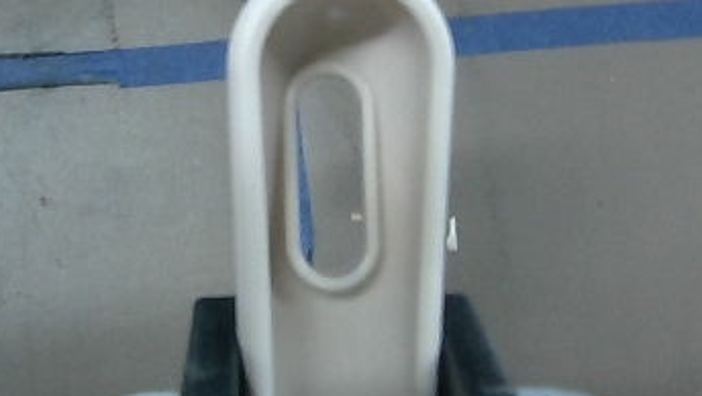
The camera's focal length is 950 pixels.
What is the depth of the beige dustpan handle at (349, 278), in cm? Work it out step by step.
Real span: about 3.1 cm
Endpoints: (237, 278), (441, 278)
Span in pixels = 441 - 237 = 204 px
Depth = focal length * real span / span in pixels = 950 * 3.1 / 204 = 14.4 cm
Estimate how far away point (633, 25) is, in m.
0.236
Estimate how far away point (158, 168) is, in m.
0.230
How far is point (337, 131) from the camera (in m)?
0.232
